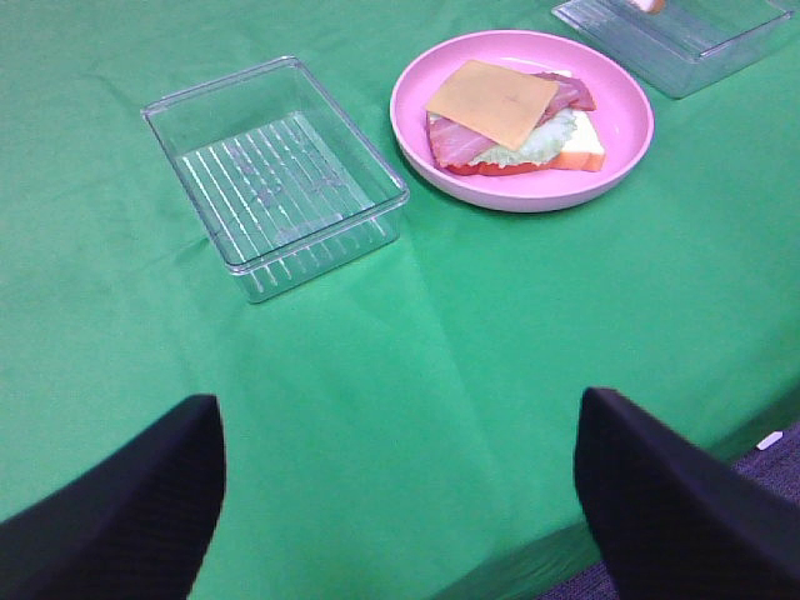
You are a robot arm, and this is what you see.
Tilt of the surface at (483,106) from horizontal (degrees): 1
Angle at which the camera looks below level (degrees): 55
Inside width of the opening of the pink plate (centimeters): 19.5
